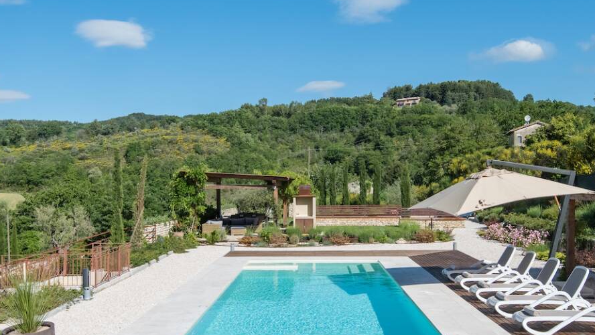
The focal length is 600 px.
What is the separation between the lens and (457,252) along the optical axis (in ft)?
53.9

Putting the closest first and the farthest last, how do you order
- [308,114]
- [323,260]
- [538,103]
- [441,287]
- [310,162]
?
[441,287] < [323,260] < [310,162] < [538,103] < [308,114]

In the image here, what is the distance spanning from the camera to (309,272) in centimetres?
1460

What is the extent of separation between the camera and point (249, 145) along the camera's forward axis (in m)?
54.5

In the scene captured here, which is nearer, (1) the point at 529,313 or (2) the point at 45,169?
(1) the point at 529,313

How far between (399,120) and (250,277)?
48.9m

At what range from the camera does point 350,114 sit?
220 feet

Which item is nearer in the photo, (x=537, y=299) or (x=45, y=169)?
(x=537, y=299)

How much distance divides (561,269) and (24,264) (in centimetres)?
1036

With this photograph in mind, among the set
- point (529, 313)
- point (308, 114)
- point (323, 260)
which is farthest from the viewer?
point (308, 114)

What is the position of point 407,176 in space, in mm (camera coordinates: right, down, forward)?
(6414, 533, 34339)

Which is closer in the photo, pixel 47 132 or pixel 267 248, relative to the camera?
pixel 267 248

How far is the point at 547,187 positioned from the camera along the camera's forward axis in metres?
10.2

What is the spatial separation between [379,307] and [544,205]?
12.9 meters

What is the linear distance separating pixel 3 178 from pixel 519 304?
149 ft

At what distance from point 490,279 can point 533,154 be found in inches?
749

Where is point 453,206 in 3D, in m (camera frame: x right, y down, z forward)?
(2.54, 0.64, 9.58)

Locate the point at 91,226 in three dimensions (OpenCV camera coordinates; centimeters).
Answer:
(-912, 265, 2686)

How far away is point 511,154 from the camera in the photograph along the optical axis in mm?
29729

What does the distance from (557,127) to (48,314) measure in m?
25.4

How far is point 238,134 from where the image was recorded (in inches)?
2297

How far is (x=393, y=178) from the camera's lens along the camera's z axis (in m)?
44.5

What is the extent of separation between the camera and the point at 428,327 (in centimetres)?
844
